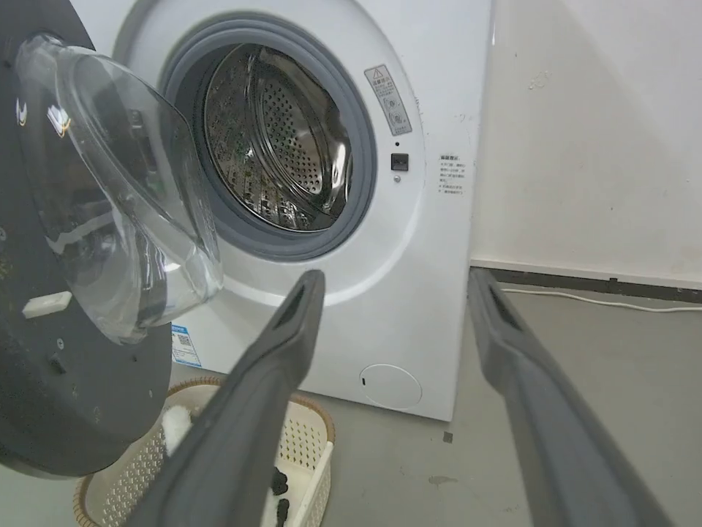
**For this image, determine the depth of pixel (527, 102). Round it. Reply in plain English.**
Around 79 cm.

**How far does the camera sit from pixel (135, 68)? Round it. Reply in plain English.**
It's 52 cm away.

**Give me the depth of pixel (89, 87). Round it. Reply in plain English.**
Maybe 29 cm.

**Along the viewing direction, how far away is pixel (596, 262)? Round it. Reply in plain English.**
Pixel (596, 262) sits about 91 cm away.

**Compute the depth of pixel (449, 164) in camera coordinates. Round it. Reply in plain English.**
Around 41 cm.

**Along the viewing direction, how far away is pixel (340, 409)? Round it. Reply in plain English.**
Estimated at 71 cm.

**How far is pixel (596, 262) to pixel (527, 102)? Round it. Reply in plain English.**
~46 cm

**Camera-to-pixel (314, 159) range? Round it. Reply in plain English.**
About 89 cm from the camera.

